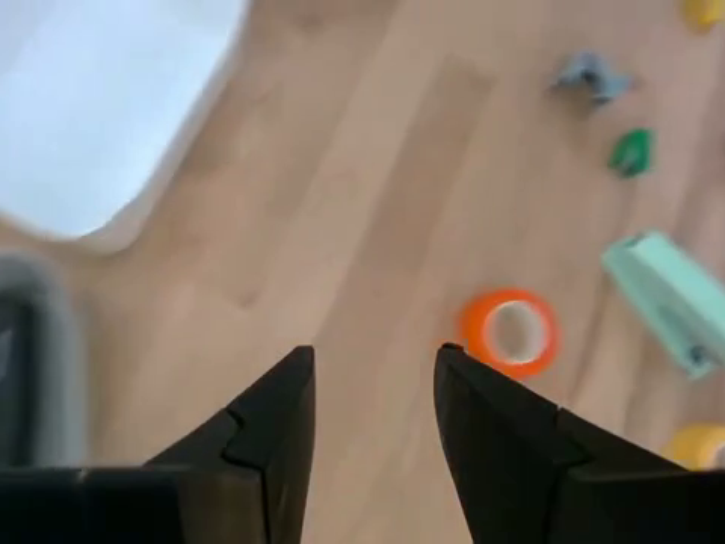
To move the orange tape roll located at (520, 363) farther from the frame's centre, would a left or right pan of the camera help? left
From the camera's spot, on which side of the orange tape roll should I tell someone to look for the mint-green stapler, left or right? right
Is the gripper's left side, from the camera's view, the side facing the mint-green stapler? no
